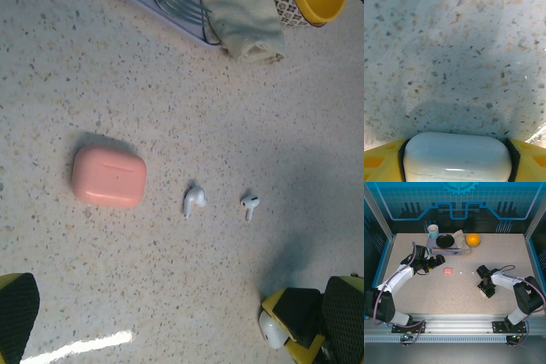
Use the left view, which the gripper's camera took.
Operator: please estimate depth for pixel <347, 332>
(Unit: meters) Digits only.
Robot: 0.081
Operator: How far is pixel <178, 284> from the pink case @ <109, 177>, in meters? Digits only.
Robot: 0.138
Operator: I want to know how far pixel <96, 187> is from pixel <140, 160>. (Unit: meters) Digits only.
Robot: 0.044
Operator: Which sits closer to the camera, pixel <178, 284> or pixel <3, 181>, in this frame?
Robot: pixel <3, 181>
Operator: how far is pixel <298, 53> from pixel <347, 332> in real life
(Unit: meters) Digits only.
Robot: 0.434
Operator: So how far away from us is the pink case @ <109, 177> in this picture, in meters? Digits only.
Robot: 0.221
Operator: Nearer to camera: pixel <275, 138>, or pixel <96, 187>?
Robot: pixel <96, 187>
